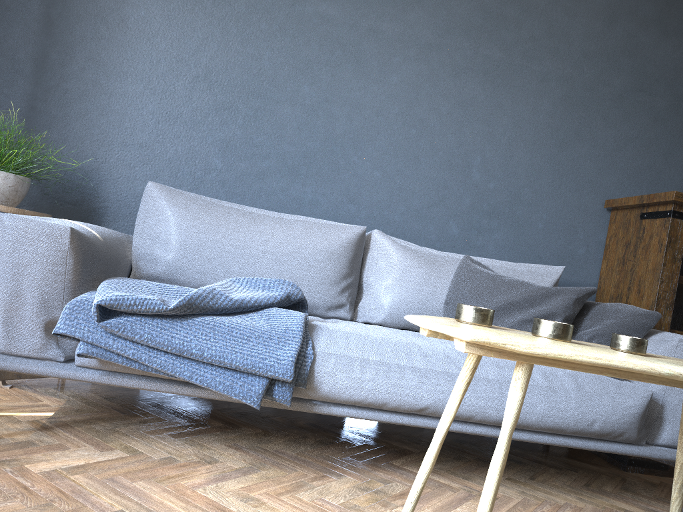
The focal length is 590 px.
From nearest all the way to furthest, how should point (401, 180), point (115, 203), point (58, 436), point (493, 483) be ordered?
point (493, 483) < point (58, 436) < point (115, 203) < point (401, 180)

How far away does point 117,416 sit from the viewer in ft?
6.33

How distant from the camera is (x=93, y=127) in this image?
7.90 ft

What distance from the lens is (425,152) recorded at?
8.80 feet

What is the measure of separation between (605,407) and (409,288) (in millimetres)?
794

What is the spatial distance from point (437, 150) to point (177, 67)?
46.6 inches

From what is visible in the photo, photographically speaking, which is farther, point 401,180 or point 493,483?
point 401,180

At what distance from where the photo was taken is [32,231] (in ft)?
5.05

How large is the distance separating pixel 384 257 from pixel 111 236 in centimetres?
101

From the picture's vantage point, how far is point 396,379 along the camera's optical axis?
1689 mm

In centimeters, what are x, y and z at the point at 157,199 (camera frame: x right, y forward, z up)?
(-67, 214, 24)

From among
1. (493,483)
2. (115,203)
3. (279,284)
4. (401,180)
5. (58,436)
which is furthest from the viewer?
(401,180)

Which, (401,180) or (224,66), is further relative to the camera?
(401,180)

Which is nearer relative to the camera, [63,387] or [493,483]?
[493,483]

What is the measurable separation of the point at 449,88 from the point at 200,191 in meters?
1.21

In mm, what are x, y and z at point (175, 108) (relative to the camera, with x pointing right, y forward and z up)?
(-694, 2468, 656)

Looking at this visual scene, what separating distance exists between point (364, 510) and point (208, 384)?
1.70ft

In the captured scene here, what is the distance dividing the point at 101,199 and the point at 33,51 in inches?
24.9

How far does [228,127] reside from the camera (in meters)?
2.51

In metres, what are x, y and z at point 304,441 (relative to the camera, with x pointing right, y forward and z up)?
(-0.13, 2.03, -0.61)

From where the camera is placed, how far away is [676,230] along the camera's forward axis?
8.06ft

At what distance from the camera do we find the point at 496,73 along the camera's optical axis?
8.99 ft

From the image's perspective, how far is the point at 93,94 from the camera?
2.41 metres
